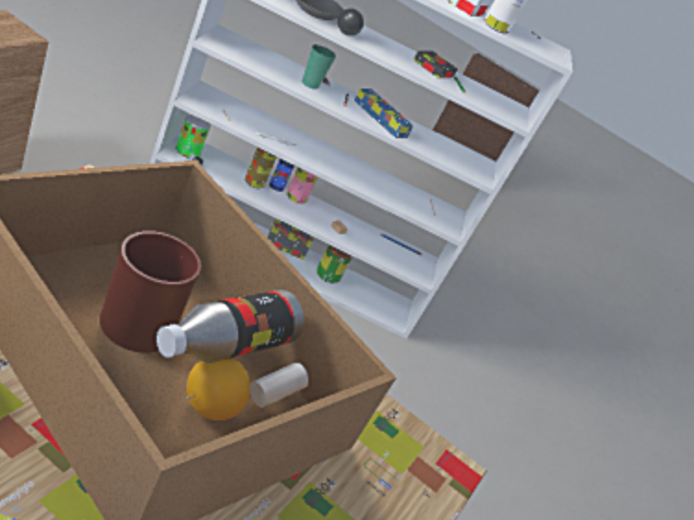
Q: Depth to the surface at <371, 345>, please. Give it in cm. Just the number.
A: 229.3
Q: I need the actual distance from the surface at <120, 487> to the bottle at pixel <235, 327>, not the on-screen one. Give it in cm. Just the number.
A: 19.7
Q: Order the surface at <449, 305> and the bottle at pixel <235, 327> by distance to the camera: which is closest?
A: bottle at pixel <235, 327>
